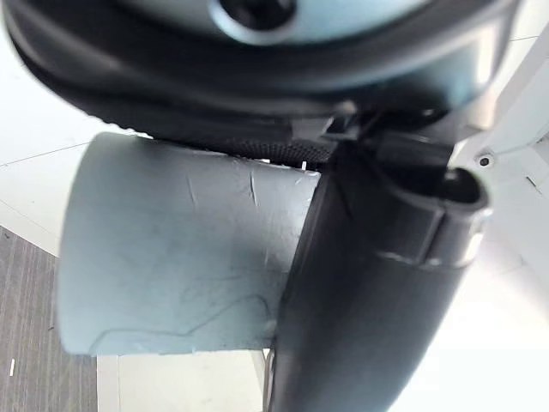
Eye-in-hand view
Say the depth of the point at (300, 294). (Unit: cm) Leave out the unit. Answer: 7.0
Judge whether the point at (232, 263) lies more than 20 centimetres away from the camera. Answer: no
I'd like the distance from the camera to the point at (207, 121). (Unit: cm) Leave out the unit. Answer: 5.9
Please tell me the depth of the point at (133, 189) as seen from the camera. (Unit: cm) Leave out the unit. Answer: 7.5
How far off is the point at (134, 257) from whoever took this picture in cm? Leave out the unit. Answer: 7.5
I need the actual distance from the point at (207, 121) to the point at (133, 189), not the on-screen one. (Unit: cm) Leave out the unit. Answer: 3.4
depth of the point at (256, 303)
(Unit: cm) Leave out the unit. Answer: 8.0
